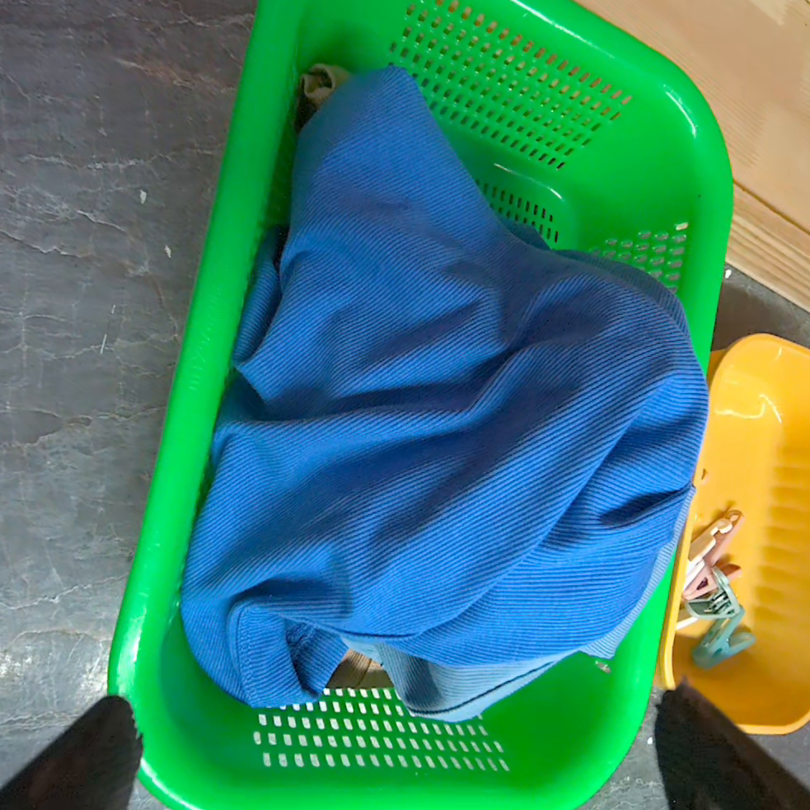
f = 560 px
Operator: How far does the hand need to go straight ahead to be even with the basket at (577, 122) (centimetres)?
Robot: 30.3 cm
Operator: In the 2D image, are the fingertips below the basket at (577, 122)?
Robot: yes
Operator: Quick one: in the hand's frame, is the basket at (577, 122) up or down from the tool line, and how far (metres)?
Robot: 0.079 m up
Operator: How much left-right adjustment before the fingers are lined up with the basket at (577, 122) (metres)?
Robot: 0.107 m right
